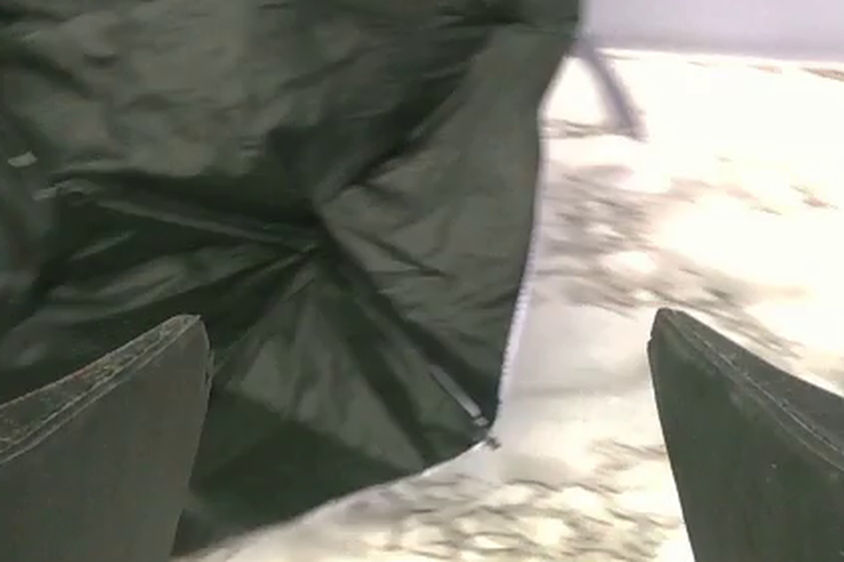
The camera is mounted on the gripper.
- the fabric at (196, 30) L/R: Left.
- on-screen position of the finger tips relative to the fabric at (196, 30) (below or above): Below.
